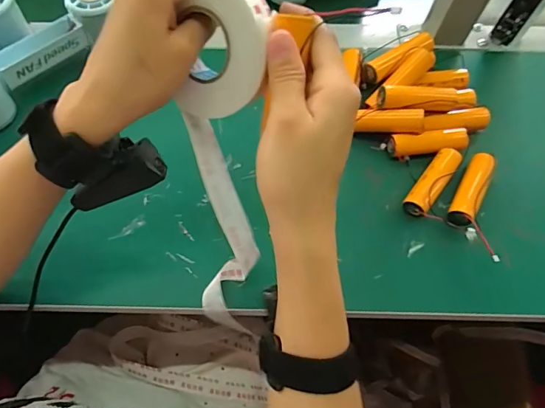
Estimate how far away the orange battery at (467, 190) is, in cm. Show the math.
Opposite edges: (487, 153), (456, 227)
Actual size ≈ 7.5 cm
Size in pixels = sqrt((487 - 456)^2 + (227 - 153)^2) = 80 px
Focal length ≈ 410 px
Depth = focal length * actual size / size in pixels = 410 * 7.5 / 80 = 38.4 cm
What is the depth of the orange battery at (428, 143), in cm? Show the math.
Opposite edges: (387, 148), (469, 138)
Actual size ≈ 8.1 cm
Size in pixels = sqrt((469 - 387)^2 + (148 - 138)^2) = 83 px
Depth = focal length * actual size / size in pixels = 410 * 8.1 / 83 = 40.0 cm
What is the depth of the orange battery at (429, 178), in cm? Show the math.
Opposite edges: (454, 149), (409, 215)
Actual size ≈ 7.5 cm
Size in pixels = sqrt((454 - 409)^2 + (215 - 149)^2) = 80 px
Depth = focal length * actual size / size in pixels = 410 * 7.5 / 80 = 38.4 cm
